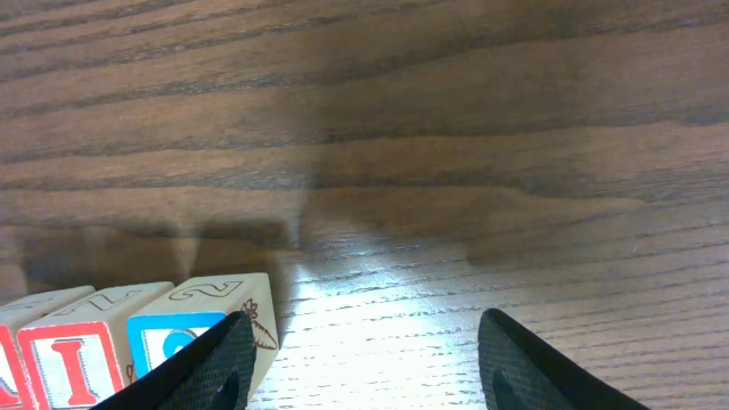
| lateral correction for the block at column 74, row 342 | 79 mm to the left |
